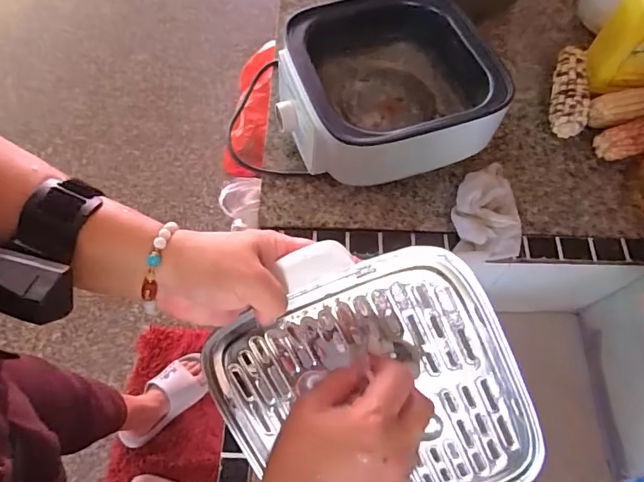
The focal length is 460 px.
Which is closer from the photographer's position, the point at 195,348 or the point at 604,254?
the point at 604,254

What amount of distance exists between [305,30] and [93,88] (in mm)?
1398

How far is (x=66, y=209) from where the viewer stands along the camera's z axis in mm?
293

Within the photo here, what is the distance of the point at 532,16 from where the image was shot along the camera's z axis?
2.401ft

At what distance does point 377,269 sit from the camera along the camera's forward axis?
1.086 feet

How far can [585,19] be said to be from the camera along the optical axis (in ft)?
2.42

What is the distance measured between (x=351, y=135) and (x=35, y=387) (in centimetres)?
63.1

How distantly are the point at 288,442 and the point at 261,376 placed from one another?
94mm

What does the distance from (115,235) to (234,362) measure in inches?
5.37

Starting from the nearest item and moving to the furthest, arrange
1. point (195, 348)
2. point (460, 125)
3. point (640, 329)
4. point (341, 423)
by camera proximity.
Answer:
point (341, 423) < point (460, 125) < point (640, 329) < point (195, 348)

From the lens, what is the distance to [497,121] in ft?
1.69

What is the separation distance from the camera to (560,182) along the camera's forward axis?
0.60 metres

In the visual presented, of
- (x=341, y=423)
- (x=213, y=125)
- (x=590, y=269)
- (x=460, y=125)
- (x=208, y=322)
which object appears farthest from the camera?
(x=213, y=125)

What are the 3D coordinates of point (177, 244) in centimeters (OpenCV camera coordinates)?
(-9.6, 0.2, 30.6)

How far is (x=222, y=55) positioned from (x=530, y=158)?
1450mm

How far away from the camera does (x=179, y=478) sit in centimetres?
109.7

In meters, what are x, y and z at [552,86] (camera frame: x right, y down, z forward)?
(0.321, -0.215, 0.642)

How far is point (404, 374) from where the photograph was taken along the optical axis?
0.32 m

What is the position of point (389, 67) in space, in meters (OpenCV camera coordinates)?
(0.094, -0.243, 0.645)

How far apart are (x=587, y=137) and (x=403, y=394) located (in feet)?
1.71

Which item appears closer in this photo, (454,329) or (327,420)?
(327,420)

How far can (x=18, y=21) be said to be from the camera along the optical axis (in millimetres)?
1801

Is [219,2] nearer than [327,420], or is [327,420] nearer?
[327,420]
